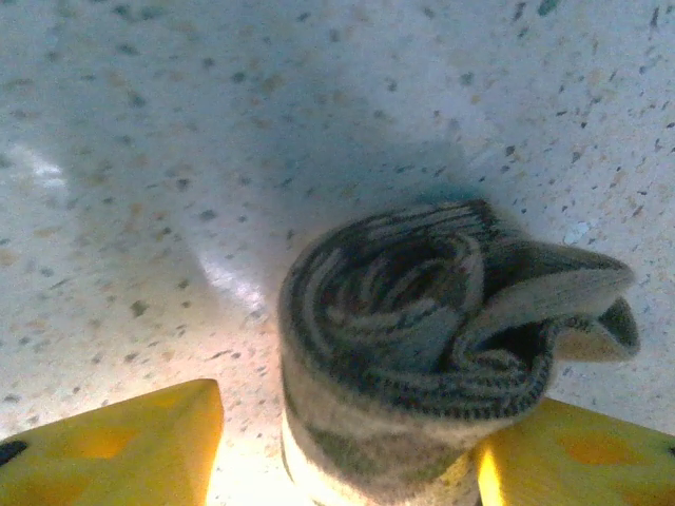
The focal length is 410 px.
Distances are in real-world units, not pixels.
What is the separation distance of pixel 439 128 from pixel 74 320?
89 millimetres

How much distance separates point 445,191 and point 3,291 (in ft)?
0.314

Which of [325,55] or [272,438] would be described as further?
[272,438]

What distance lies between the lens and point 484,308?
78 millimetres

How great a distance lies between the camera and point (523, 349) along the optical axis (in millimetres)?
75

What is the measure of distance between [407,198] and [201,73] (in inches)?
1.96

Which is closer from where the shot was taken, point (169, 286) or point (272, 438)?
point (169, 286)

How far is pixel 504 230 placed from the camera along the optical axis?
0.093 meters

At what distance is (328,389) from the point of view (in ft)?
0.242

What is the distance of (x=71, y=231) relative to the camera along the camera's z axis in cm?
7.8

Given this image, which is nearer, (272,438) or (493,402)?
(493,402)

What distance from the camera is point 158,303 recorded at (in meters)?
0.093

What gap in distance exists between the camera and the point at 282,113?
0.076 meters

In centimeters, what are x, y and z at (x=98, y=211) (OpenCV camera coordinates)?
(-4.5, -0.8, 7.7)

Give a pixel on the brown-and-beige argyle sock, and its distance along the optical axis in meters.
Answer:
(411,316), 0.075 meters

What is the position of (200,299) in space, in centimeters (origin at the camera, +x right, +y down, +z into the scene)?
(-3.2, 1.1, 9.5)

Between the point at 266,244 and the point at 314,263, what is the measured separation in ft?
0.039

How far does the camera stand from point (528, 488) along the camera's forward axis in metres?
0.064
